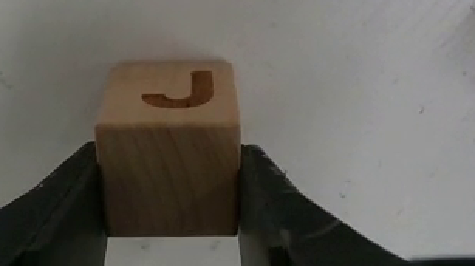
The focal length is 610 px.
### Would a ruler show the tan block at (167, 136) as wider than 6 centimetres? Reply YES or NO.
NO

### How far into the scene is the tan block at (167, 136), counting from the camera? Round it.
12 centimetres

